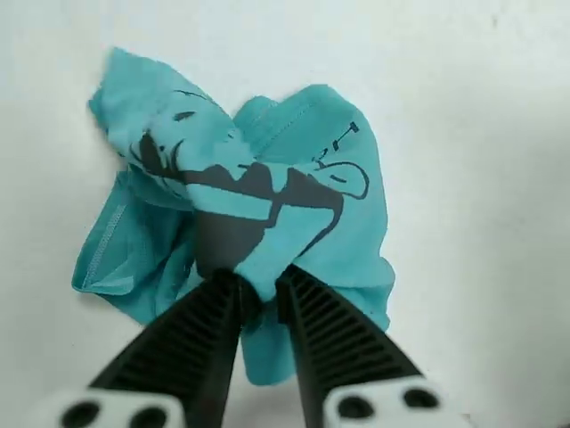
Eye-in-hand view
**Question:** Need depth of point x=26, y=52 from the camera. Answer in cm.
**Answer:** 30.6 cm

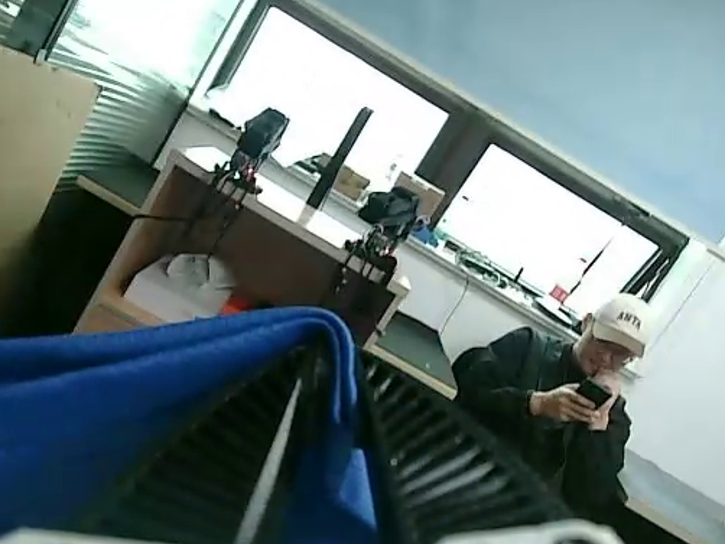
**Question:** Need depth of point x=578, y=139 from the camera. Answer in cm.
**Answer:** 246.7 cm

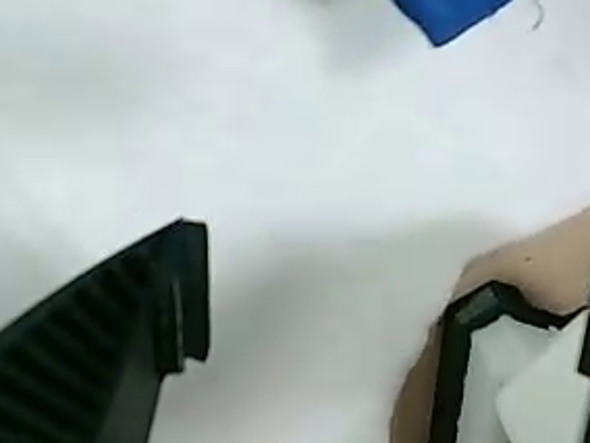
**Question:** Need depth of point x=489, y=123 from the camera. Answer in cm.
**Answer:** 19.5 cm

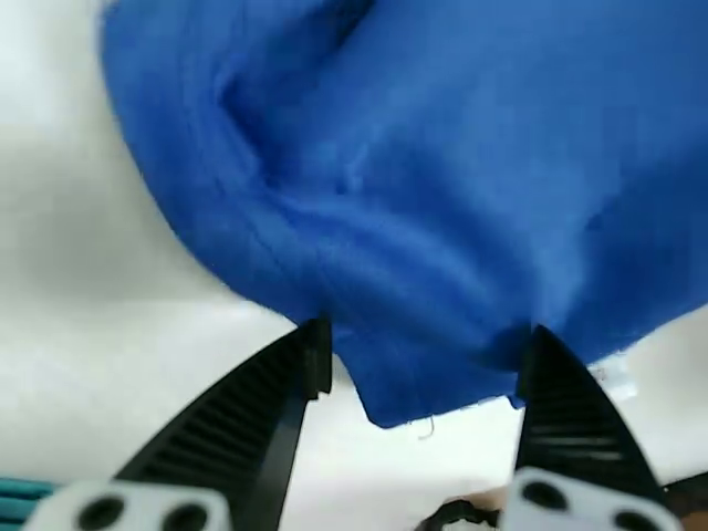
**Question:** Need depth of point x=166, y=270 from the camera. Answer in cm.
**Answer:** 12.6 cm

